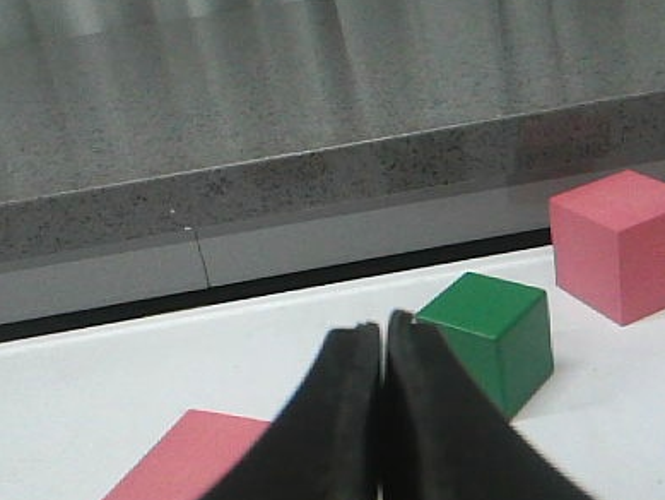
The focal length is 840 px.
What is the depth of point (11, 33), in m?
1.046
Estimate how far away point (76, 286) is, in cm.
54.8
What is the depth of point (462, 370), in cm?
9.5
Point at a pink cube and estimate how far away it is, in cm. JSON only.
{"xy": [624, 228], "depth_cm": 44.5}
